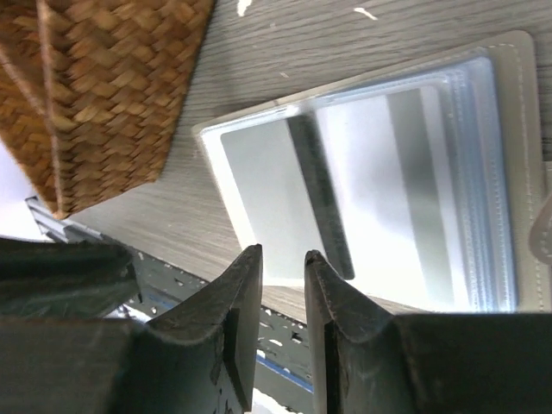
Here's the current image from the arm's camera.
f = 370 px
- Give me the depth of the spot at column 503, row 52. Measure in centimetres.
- 11.2 cm.
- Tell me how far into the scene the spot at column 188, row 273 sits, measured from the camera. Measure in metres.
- 0.347 m.
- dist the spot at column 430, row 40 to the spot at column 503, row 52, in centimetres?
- 2.4 cm.
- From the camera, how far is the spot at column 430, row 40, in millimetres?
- 125 mm.
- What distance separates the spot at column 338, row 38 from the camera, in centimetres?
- 14.8 cm.
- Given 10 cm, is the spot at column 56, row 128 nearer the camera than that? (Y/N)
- N.
